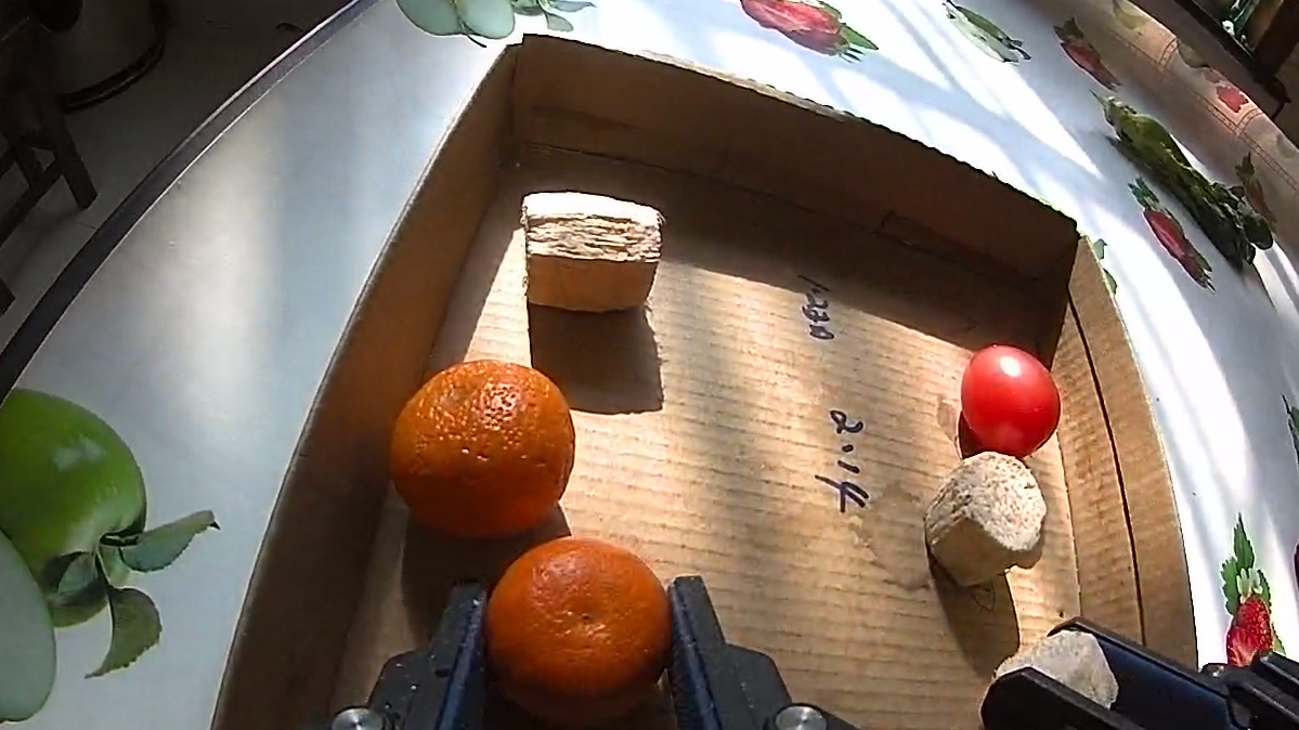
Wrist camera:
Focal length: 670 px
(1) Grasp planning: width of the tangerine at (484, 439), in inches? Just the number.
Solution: 1.3
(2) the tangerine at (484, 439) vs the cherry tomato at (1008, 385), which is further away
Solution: cherry tomato
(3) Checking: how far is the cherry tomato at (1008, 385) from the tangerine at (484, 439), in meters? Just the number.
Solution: 0.134
